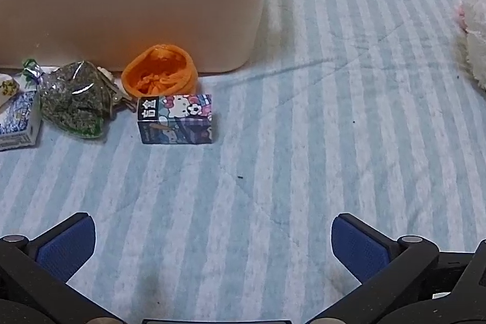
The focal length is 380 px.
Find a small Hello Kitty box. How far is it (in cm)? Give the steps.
Pixel: (168, 119)
Opposite edges: (138, 121), (211, 118)
Apparent size = √((211 - 138)² + (121 - 118)²) = 73 px
True size ≈ 4.8 cm
Distance = focal length × true size / apparent size = 380 × 4.8 / 73 = 25.0 cm
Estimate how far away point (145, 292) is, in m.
0.202
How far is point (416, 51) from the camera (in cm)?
33.4
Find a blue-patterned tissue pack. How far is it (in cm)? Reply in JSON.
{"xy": [12, 126], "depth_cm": 24.4}
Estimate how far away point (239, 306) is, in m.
0.198
